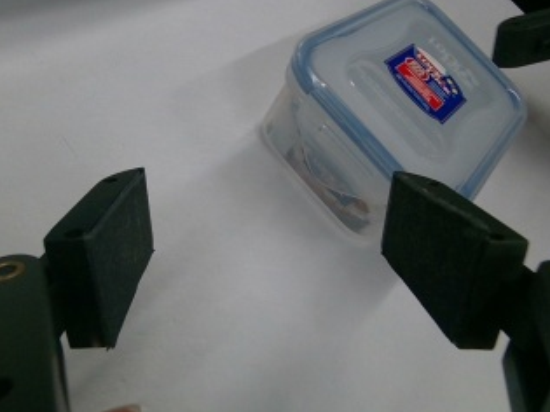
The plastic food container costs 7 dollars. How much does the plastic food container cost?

It costs 7 dollars.

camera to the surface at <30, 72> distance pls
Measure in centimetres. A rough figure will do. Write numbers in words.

fifteen centimetres

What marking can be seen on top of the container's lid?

A blue and red label

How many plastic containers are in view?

There is one plastic container.

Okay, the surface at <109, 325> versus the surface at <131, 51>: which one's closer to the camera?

the surface at <109, 325>

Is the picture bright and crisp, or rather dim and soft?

It is rather dim and a little soft, with a greyish look.

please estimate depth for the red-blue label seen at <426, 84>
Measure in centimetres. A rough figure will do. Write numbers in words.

seventeen centimetres

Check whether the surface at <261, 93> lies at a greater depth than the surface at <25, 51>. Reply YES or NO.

YES

